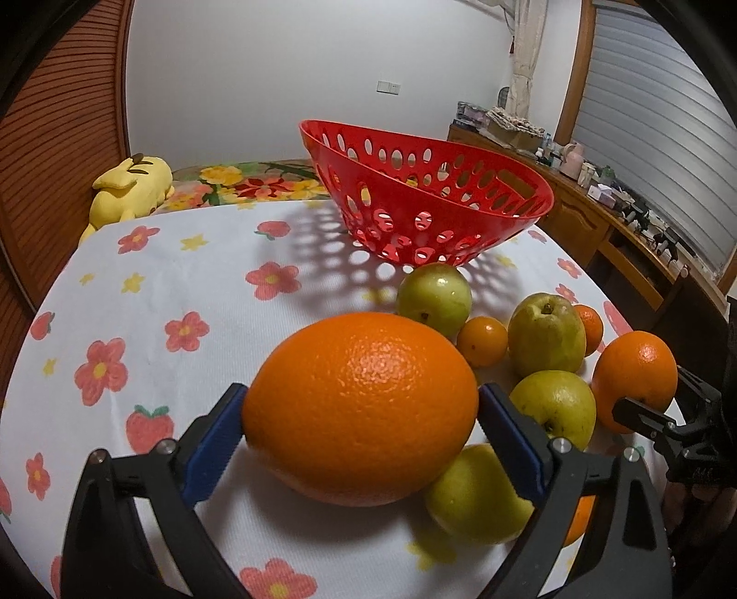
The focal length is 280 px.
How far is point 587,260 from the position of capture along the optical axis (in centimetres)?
107.2

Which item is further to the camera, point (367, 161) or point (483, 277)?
point (367, 161)

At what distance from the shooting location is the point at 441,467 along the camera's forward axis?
0.084m

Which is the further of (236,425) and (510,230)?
(510,230)

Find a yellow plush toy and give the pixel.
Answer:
(130, 191)

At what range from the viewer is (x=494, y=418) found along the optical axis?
3.58 inches

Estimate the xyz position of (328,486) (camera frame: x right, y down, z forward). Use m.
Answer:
(-0.011, 0.055, 0.073)

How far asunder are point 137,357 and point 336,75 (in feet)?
6.850

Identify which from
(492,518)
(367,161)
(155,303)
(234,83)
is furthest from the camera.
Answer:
(234,83)

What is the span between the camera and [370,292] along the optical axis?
0.222 meters

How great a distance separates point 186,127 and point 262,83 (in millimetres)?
605

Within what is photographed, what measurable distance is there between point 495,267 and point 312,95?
194.9 centimetres

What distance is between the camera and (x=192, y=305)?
182mm

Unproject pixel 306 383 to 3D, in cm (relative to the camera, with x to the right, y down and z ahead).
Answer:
(-1.7, 2.2, 7.9)

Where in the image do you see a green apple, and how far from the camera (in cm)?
(433, 294), 16.3 cm

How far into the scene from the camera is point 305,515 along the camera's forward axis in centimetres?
10.3

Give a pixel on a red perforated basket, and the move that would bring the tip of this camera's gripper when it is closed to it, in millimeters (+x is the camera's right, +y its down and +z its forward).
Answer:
(424, 194), offset (34, -100, 23)

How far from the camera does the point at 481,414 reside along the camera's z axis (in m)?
0.103

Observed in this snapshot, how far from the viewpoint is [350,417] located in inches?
2.89

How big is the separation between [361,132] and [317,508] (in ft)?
1.185
